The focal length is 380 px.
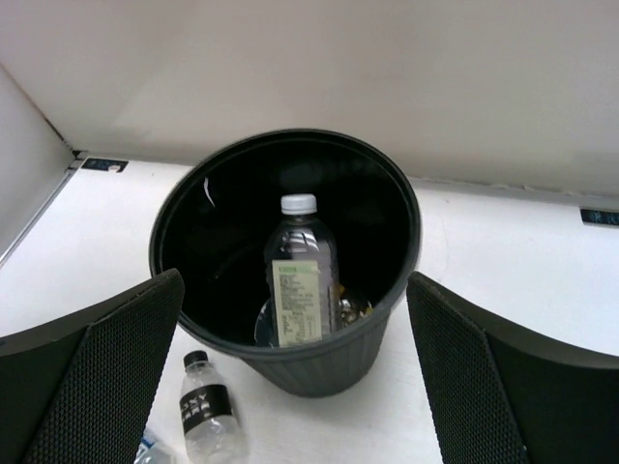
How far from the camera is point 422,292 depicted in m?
0.13

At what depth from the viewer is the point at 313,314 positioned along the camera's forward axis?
42.6cm

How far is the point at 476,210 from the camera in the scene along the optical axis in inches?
24.89

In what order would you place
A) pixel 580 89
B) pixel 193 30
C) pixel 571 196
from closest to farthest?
pixel 580 89, pixel 193 30, pixel 571 196

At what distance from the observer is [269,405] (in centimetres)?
49.9

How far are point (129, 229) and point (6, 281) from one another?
0.23m

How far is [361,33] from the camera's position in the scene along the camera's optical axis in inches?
19.72

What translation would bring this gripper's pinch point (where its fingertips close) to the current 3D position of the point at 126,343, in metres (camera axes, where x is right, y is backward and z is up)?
(-0.045, 0.044, -0.013)

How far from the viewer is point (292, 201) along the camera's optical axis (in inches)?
16.89

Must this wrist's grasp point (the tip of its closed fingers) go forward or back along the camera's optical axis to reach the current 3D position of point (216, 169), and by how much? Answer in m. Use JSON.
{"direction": "forward", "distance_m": 0.241}

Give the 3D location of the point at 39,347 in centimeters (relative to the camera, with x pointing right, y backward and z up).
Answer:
(-5.4, -7.5, -2.2)

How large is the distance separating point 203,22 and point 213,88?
112mm

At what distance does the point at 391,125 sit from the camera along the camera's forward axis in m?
0.61

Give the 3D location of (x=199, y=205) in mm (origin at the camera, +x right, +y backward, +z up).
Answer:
(-114, -392, 34)

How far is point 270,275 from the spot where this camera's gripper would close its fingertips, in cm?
28.9

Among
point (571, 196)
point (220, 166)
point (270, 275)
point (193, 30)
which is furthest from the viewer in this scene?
point (571, 196)

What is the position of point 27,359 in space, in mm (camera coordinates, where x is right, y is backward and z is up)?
(-53, -70, -23)

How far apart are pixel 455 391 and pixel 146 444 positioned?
463 mm

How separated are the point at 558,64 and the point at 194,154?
0.64 meters

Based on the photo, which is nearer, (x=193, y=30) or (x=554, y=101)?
(x=554, y=101)

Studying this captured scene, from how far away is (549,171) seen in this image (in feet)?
2.01

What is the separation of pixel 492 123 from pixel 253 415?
540mm

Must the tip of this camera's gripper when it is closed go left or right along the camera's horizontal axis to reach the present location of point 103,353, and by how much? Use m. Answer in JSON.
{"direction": "left", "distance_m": 0.046}

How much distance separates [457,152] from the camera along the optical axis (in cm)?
62.7

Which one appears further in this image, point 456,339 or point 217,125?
point 217,125

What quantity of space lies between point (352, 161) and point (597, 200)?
1.581ft

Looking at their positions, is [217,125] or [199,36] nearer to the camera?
[199,36]
